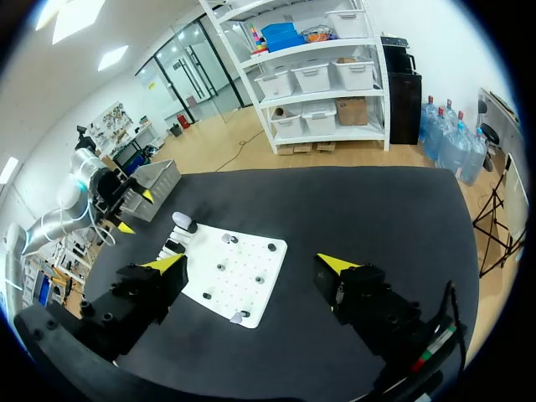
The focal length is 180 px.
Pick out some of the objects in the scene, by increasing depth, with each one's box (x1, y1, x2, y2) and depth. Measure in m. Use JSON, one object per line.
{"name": "white pegboard", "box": [170, 224, 287, 328], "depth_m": 0.290}
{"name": "gray plastic basket", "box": [121, 160, 181, 222], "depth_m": 0.539}
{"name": "white plastic bin", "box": [332, 58, 374, 90], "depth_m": 0.913}
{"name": "white plastic bin", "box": [291, 59, 331, 93], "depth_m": 1.094}
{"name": "white storage shelf", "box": [260, 83, 384, 109], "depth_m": 1.104}
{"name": "white plastic bin", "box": [255, 66, 296, 99], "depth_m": 1.272}
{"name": "white storage shelf", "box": [274, 118, 384, 146], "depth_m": 1.291}
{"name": "brown cardboard box", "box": [336, 97, 368, 126], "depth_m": 1.315}
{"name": "white plastic bin", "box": [302, 100, 337, 136], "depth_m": 1.346}
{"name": "white plastic bin", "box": [271, 110, 304, 138], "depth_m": 1.539}

